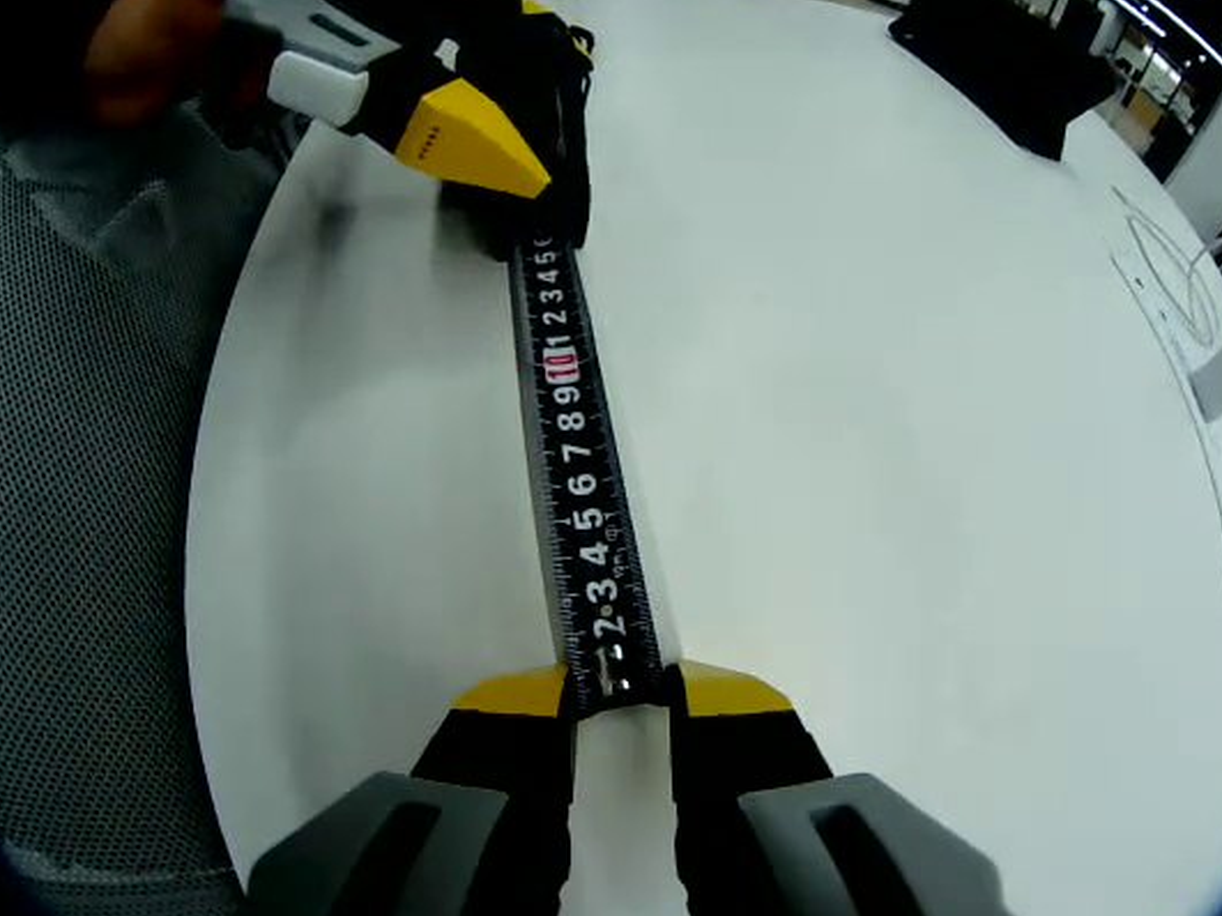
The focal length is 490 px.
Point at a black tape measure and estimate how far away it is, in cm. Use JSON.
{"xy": [585, 532], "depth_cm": 13.0}
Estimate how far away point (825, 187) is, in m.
0.202
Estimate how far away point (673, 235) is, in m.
0.187
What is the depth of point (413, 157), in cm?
13.0
